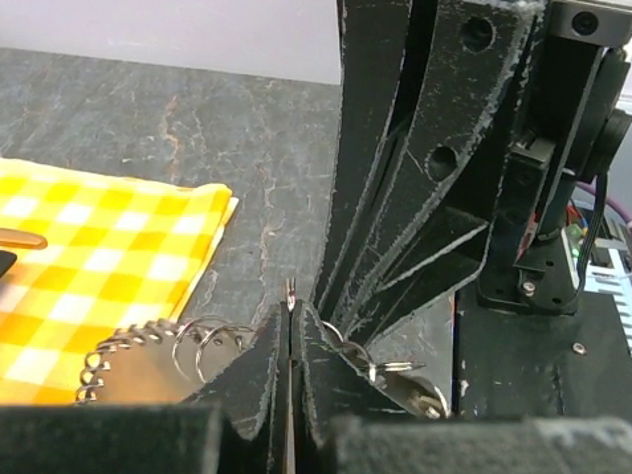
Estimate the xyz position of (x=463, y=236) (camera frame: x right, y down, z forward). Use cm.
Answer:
(4.8, 0.0, 17.1)

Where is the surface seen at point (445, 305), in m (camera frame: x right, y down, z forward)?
(0.094, 0.050, 0.381)

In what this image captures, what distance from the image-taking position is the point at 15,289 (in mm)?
365

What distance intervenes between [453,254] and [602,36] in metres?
0.083

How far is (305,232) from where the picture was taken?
0.437 metres

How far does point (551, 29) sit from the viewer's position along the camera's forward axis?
5.24 inches

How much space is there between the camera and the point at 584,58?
14.4 cm

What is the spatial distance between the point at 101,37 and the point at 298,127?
0.366m

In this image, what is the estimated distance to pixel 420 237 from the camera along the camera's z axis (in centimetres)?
17.0

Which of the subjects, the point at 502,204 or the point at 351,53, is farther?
the point at 502,204

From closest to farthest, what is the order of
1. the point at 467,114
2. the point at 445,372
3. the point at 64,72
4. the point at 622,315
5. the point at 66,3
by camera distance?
1. the point at 467,114
2. the point at 445,372
3. the point at 622,315
4. the point at 64,72
5. the point at 66,3

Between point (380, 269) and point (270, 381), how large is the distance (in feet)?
0.232

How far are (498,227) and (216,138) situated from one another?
417 mm

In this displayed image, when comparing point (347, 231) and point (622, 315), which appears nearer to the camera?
point (347, 231)

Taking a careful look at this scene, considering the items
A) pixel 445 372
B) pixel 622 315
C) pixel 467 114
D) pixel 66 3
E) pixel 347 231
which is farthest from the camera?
pixel 66 3

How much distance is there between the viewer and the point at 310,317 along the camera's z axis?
13.4cm

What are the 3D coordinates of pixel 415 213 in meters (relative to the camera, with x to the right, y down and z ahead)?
(0.028, -0.006, 0.146)

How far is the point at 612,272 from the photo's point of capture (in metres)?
0.414

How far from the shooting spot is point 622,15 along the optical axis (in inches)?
4.91

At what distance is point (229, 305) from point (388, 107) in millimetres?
255

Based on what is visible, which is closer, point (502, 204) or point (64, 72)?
point (502, 204)

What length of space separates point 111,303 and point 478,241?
0.888ft

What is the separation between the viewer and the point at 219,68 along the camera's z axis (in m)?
0.722
